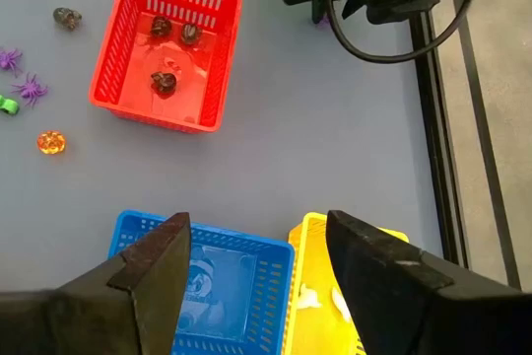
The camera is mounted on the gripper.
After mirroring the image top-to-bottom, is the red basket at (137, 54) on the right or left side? left
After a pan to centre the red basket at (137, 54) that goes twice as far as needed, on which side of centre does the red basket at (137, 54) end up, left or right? right
